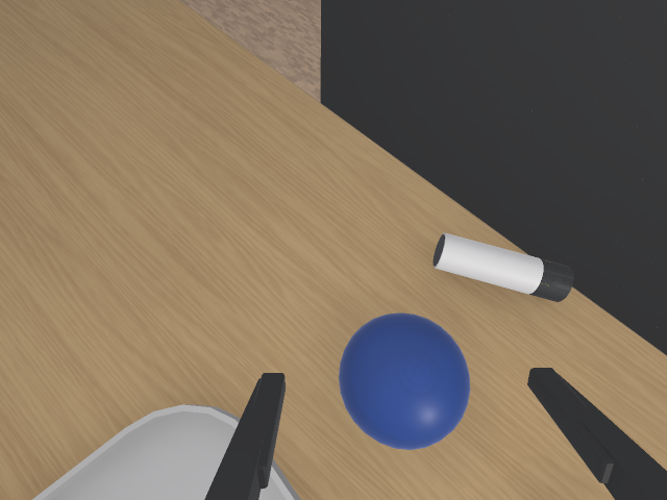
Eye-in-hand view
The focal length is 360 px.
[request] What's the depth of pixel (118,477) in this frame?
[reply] Roughly 163mm.
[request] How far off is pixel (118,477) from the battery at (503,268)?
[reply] Somewhere around 213mm.
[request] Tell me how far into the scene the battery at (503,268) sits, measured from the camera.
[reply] The battery at (503,268) sits about 192mm away.
